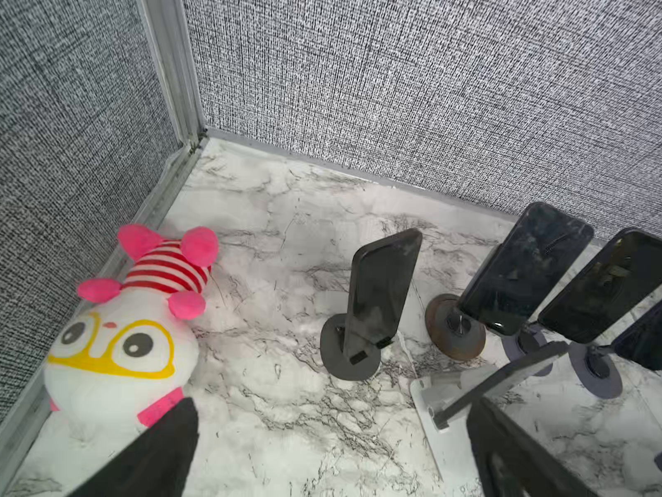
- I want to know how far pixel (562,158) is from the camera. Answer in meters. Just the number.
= 0.501
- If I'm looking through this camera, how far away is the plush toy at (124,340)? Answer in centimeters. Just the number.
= 24.3
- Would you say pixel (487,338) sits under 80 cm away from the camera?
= yes
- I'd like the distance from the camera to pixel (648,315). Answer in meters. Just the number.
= 0.347
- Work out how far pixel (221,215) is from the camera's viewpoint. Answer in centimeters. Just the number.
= 42.7
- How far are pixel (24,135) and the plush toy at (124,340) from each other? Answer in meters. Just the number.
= 0.212
